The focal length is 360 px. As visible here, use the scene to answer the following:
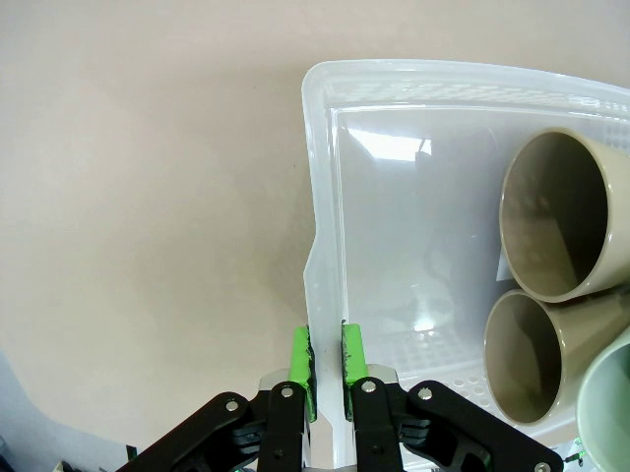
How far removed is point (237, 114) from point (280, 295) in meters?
0.12

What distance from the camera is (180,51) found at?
19.0 cm

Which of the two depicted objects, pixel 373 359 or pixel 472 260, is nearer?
pixel 472 260

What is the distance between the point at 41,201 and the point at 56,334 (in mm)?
144

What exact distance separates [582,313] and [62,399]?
1.678ft

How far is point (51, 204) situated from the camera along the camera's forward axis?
23.5cm

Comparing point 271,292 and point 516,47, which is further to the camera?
point 271,292

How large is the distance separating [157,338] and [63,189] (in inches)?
5.73

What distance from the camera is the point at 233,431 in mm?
89

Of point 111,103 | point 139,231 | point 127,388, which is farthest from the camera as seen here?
point 127,388

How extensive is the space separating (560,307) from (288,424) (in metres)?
0.14

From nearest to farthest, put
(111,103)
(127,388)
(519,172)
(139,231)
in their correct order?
1. (519,172)
2. (111,103)
3. (139,231)
4. (127,388)

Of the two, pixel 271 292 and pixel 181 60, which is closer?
pixel 181 60

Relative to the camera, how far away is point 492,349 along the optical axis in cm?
20.0

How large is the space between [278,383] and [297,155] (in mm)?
141

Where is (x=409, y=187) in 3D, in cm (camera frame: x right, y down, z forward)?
(5.4, -3.1, 19.7)

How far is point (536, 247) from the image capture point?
17.5 centimetres

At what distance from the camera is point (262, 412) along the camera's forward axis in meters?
0.10

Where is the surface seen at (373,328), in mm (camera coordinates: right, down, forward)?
(40, 60, 235)

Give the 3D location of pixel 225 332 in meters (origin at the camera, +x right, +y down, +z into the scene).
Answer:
(-0.068, 0.071, 0.263)

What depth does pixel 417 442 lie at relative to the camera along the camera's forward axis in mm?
93

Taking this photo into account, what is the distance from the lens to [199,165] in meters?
0.22

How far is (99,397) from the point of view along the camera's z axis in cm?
31.5
